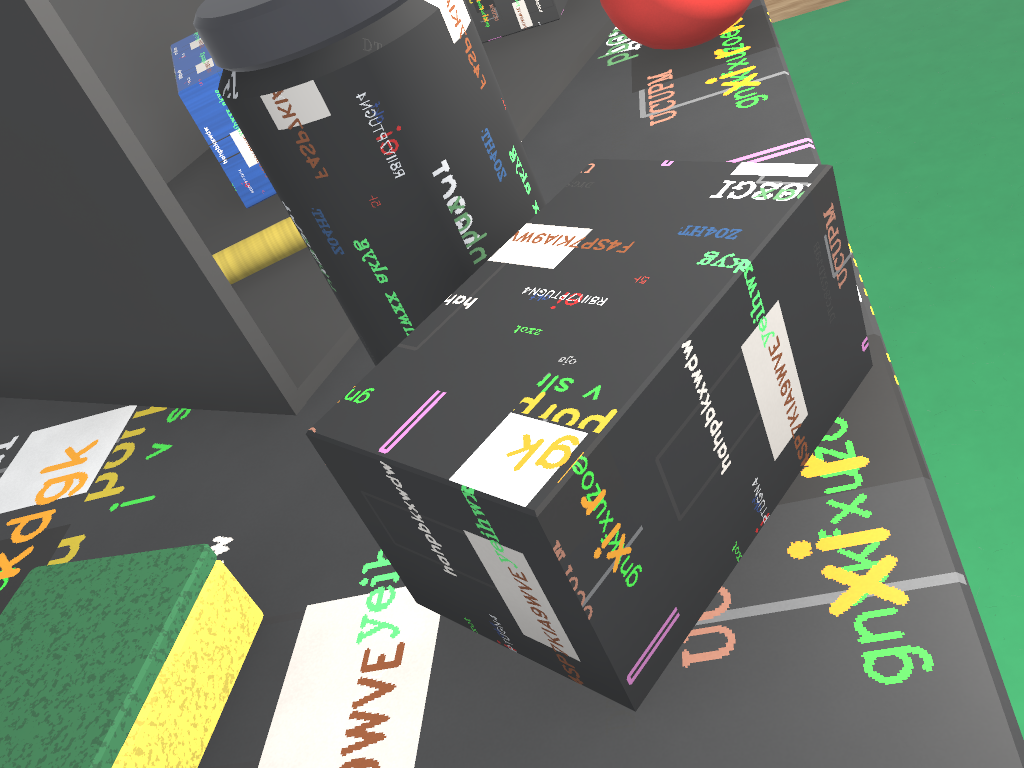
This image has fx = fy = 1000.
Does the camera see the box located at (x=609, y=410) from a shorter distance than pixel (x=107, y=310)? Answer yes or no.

yes

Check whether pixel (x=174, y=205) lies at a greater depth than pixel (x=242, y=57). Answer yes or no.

yes

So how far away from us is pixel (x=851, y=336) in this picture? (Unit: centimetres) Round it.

The depth is 27 centimetres.

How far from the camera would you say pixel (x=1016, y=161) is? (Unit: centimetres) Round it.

The depth is 192 centimetres.

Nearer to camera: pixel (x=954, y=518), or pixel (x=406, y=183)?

Looks like pixel (x=406, y=183).

